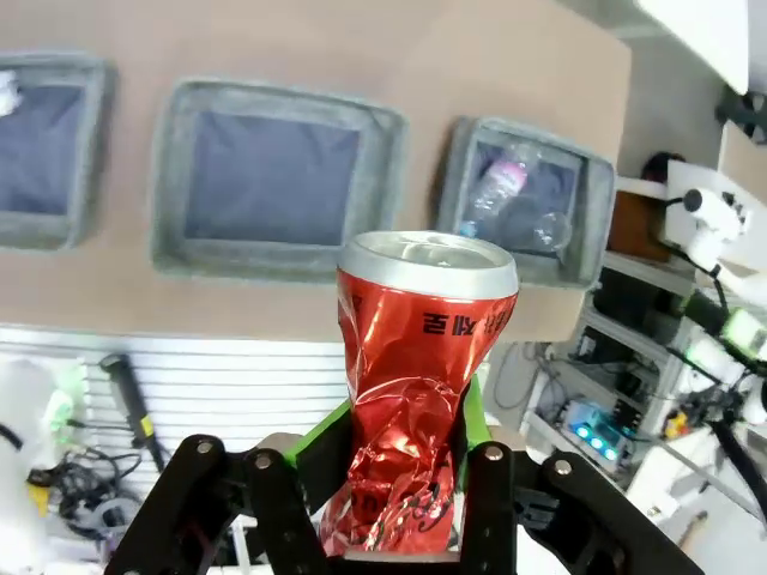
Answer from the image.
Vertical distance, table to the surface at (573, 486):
0.508 meters.
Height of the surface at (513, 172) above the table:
0.057 meters.
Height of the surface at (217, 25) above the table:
0.000 meters.
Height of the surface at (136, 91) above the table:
0.000 meters.
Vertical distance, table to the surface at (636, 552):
0.533 meters.
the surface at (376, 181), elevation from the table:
0.021 meters.
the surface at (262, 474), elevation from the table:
0.473 meters.
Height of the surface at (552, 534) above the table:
0.508 meters.
